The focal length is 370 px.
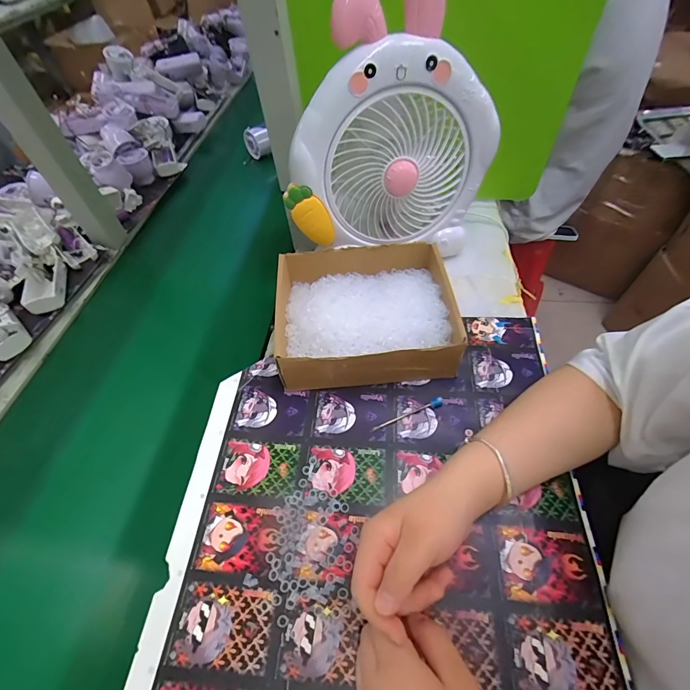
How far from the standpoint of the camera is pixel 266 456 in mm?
395

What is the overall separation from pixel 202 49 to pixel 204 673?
4.076ft

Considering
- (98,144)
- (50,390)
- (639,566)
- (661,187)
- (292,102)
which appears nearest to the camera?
(639,566)

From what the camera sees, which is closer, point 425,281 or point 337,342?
point 337,342

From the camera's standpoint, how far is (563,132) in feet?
2.448

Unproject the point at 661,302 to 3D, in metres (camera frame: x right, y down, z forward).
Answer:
(0.865, -0.116, 1.001)

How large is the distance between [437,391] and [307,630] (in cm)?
26.3

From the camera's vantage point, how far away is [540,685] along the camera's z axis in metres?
0.276

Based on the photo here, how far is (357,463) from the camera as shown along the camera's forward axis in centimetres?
38.3

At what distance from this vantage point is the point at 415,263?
500mm

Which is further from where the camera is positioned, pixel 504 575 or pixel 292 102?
pixel 292 102

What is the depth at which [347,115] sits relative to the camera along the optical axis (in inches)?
16.06

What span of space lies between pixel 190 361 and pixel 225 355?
0.217ft

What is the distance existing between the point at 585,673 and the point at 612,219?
1268 millimetres

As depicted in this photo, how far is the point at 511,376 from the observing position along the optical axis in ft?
1.411

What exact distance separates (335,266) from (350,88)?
20.1 cm

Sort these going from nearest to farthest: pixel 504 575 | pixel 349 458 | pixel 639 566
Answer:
pixel 639 566 < pixel 504 575 < pixel 349 458

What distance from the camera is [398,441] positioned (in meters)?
0.397

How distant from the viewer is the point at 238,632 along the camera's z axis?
307 mm

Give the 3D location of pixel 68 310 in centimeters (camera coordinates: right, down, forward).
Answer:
(-41.5, -5.2, 54.8)

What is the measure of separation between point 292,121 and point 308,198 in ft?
0.304

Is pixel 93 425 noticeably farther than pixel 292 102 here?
Yes

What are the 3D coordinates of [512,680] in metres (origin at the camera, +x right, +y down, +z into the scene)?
(0.128, 0.257, 0.280)
